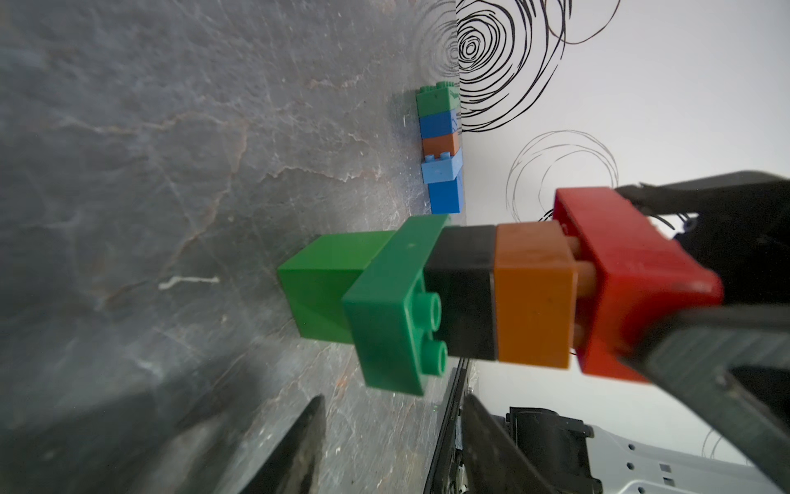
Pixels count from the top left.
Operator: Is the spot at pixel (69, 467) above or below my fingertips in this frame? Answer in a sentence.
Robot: The spot at pixel (69, 467) appears below the fingertips in the frame.
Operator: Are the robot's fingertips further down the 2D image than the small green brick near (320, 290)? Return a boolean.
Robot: True.
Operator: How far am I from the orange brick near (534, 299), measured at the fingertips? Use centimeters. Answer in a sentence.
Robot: The orange brick near (534, 299) is located 5.8 cm from the end effector's fingertips.
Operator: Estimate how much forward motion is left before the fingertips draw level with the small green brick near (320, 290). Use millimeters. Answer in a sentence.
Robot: Along the tool axis, the small green brick near (320, 290) sits beyond the tool tip by 22 mm.
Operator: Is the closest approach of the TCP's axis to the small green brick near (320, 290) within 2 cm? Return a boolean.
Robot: false
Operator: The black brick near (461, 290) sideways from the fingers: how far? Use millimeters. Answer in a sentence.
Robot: The left-right offset of the black brick near (461, 290) with respect to the end effector is 20 mm to the right.
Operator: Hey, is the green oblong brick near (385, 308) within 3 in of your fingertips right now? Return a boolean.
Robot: true
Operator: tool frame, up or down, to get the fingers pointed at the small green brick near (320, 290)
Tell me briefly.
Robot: It's up in the gripper's frame.
